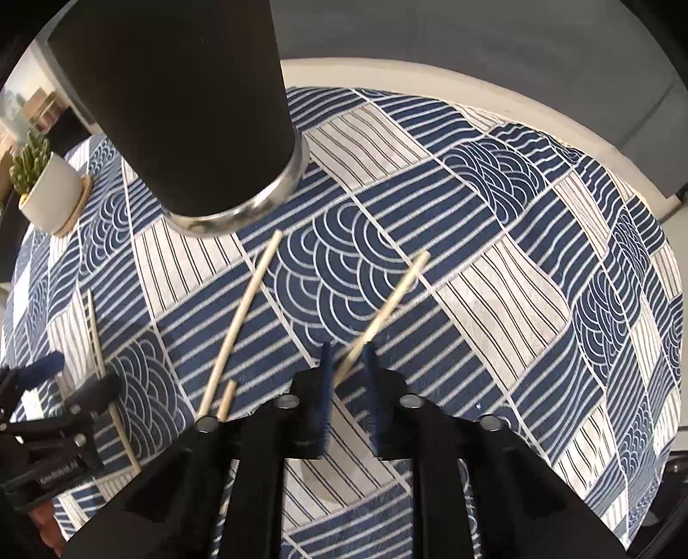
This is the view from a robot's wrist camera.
[request] Give me the depth of pixel (325, 504).
[reply] approximately 4 inches
[request] Need depth of pixel (341, 438) from the camera.
[reply] approximately 5 inches
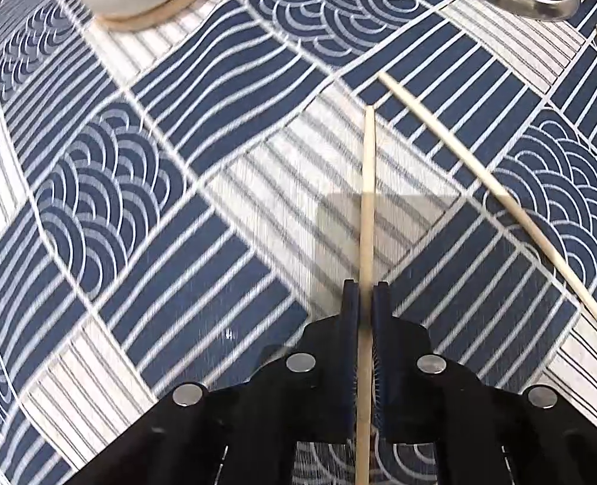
[request] Give me the depth of pixel (563, 239).
[reply] approximately 5 inches
[request] Need depth of pixel (77, 284) from the camera.
[reply] approximately 6 inches
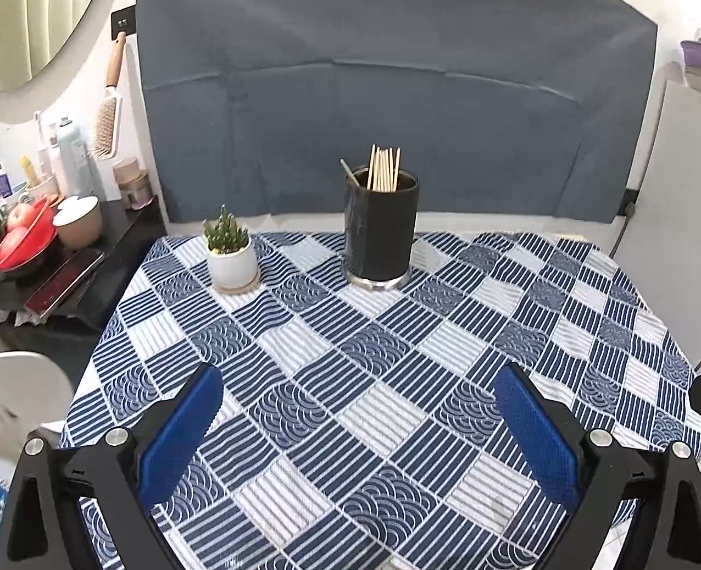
[request] Give me the depth of pixel (157, 359).
[reply] approximately 16 inches
[request] Need depth of pixel (233, 155) from the camera.
[reply] approximately 24 inches
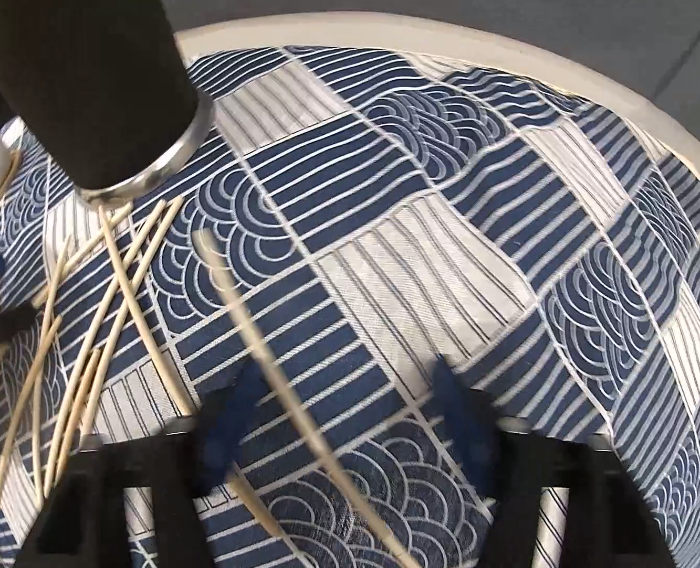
[request] Give me the depth of pixel (326, 32).
[reply] approximately 9 inches
[request] Need depth of pixel (253, 176) from the camera.
[reply] approximately 6 inches
